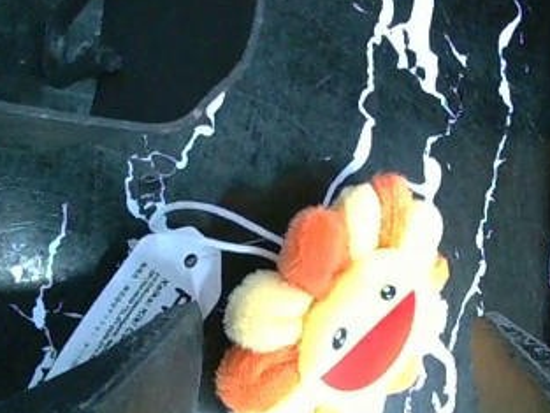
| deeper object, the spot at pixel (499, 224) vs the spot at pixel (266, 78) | The spot at pixel (499, 224) |
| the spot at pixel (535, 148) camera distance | 8.3 inches |
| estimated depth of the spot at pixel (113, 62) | 4.4 inches |
